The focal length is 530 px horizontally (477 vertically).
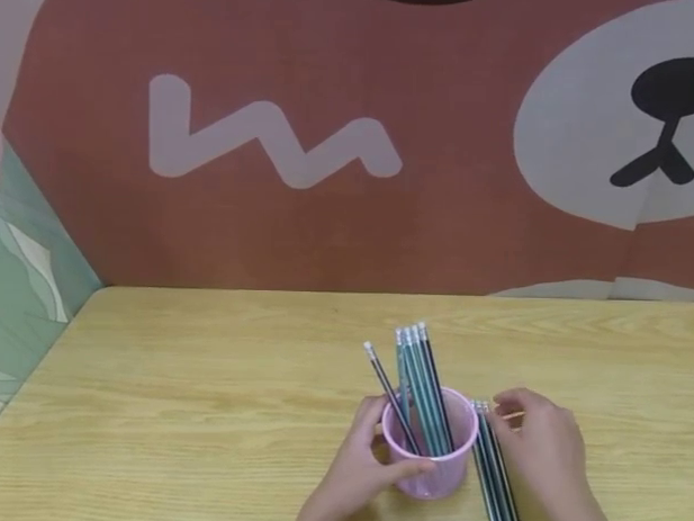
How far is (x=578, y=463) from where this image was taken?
0.417m

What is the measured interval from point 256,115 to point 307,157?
2.84 inches

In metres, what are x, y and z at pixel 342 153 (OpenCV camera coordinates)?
(-0.003, -0.136, 0.623)

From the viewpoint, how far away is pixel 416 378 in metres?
0.511

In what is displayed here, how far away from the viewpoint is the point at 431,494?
1.712ft

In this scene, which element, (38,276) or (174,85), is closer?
(174,85)

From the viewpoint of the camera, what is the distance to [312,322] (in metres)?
0.742

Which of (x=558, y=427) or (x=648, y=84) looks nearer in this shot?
(x=558, y=427)

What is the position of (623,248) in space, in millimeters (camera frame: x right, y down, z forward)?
(364, -18, 665)

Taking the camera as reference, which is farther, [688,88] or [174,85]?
[174,85]

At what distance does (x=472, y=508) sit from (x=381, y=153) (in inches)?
17.13

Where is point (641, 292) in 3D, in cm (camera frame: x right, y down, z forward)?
(42.1, 4.9, 71.4)

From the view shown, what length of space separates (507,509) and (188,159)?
0.548 meters

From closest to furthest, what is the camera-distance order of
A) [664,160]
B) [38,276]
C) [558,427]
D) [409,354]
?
[558,427]
[409,354]
[664,160]
[38,276]

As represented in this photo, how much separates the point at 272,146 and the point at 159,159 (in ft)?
0.447

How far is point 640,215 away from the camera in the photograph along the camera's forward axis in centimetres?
62.3

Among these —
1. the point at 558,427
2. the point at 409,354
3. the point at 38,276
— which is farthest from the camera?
the point at 38,276

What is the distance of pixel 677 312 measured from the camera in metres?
0.700

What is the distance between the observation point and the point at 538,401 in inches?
17.71

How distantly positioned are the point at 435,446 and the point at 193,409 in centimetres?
28.9

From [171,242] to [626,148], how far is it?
599 mm

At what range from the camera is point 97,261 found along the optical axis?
828 millimetres

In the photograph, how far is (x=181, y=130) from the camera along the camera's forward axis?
2.085 ft
